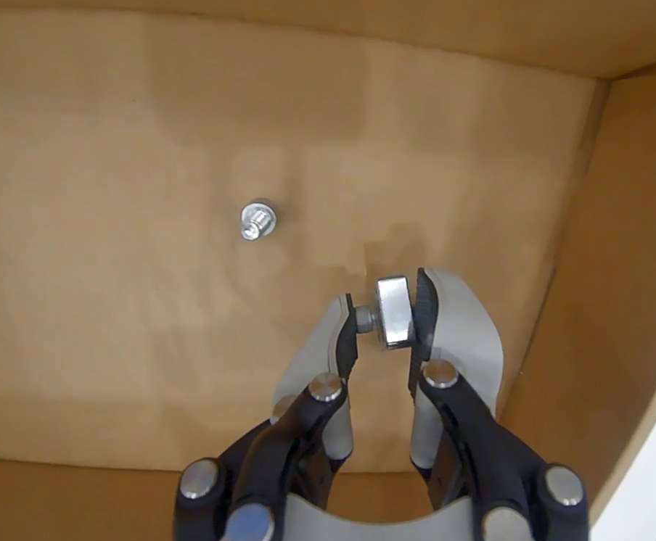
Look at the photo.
(1) Is point <210, 17> more than 150mm from where the picture was taken? True or false?
Solution: False
(2) What's the distance to point <211, 438> from the camera position (millimeters)? Tell me briefly.
Solution: From the lens, point <211, 438> is about 171mm away.
(3) Work out how far point <487, 30> is from the camera's viewpoint. Measure in millimeters. Tell me briefly.
Solution: From where the picture was taken, point <487, 30> is about 100mm away.
